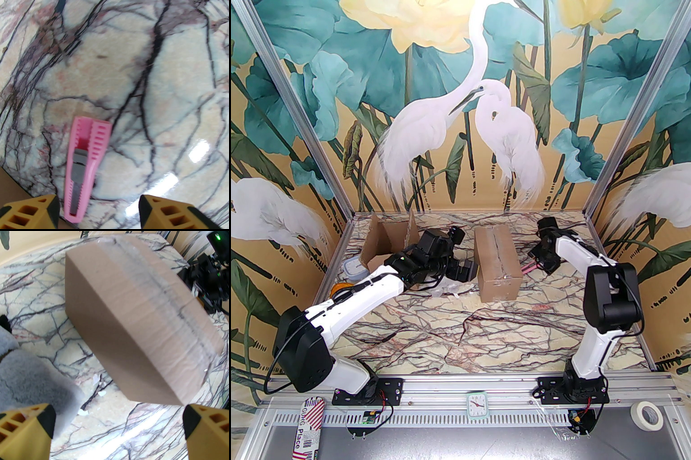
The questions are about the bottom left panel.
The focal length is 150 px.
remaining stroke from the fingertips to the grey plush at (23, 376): 4.7 centimeters.
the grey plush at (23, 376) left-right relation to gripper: Left.
